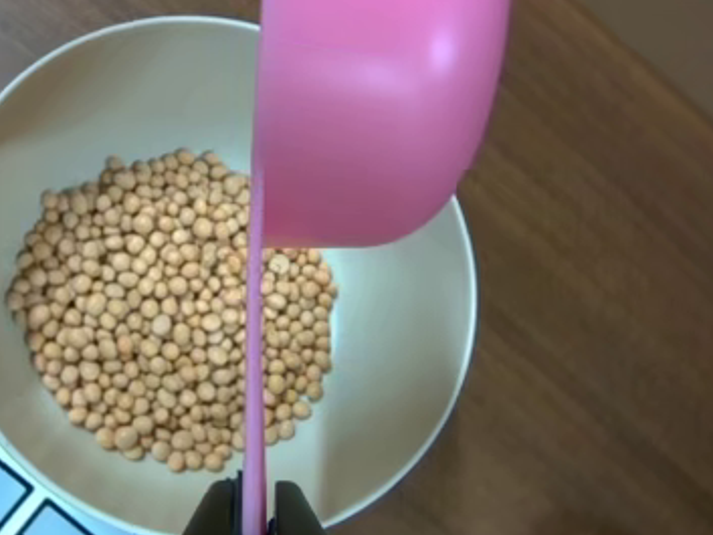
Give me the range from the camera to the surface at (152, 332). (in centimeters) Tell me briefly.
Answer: 22.4cm.
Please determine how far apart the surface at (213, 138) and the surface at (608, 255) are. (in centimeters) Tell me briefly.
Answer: Roughly 24.9cm in a straight line.
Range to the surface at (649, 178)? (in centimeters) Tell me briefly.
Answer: Roughly 43.3cm from the viewpoint.
